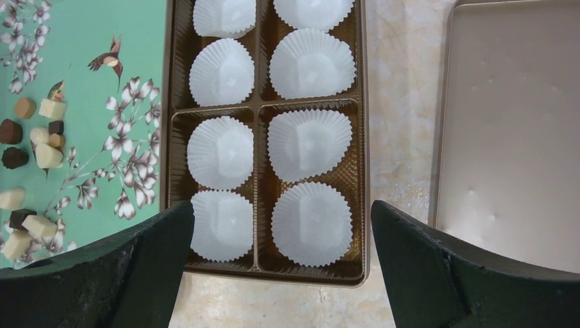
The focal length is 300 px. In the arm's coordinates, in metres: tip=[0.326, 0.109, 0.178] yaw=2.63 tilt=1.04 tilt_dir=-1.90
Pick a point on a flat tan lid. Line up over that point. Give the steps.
Flat tan lid: pixel (513, 137)
Where the gripper would land: (327, 207)
Gap right in the image: about 0.167 m
Gap up in the image: about 0.064 m
Image right, in the arm's axes = (cos(yaw), sin(yaw)) = (cos(2.63), sin(2.63)) = (-0.872, 0.490)
Image up, in the arm's axes = (-sin(yaw), cos(yaw)) = (-0.490, -0.872)
Move = gap right * image right + gap up * image up = 0.167 * (-0.872, 0.490) + 0.064 * (-0.490, -0.872) = (-0.177, 0.026) m
Goal = tip + move = (0.326, 0.109) + (-0.177, 0.026) = (0.149, 0.135) m
Length of the move = sqrt((-0.177)^2 + 0.026^2) = 0.179 m
Lined up to begin with (within 0.02 m)? 0.179 >= 0.02, so no
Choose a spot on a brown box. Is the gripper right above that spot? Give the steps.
Brown box: pixel (263, 105)
Where the gripper would land: (327, 207)
Gap right in the image: about -0.053 m
Gap up in the image: about 0.095 m
Image right, in the arm's axes = (cos(yaw), sin(yaw)) = (cos(2.63), sin(2.63)) = (-0.872, 0.490)
Image up, in the arm's axes = (-sin(yaw), cos(yaw)) = (-0.490, -0.872)
Move = gap right * image right + gap up * image up = -0.053 * (-0.872, 0.490) + 0.095 * (-0.490, -0.872) = (0.000, -0.109) m
Goal = tip + move = (0.326, 0.109) + (0.000, -0.109) = (0.326, 0.000) m
Length of the move = sqrt(0.000^2 + (-0.109)^2) = 0.109 m
Lined up (within 0.02 m)? 0.109 >= 0.02, so no
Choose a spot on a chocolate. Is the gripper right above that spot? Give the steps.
Chocolate: pixel (48, 156)
Where the gripper would land: (327, 207)
Gap right in the image: about -0.363 m
Gap up in the image: about 0.063 m
Image right, in the arm's axes = (cos(yaw), sin(yaw)) = (cos(2.63), sin(2.63)) = (-0.872, 0.490)
Image up, in the arm's axes = (-sin(yaw), cos(yaw)) = (-0.490, -0.872)
Move = gap right * image right + gap up * image up = -0.363 * (-0.872, 0.490) + 0.063 * (-0.490, -0.872) = (0.286, -0.233) m
Goal = tip + move = (0.326, 0.109) + (0.286, -0.233) = (0.612, -0.124) m
Length of the move = sqrt(0.286^2 + (-0.233)^2) = 0.369 m
Lined up (within 0.02 m)? 0.369 >= 0.02, so no
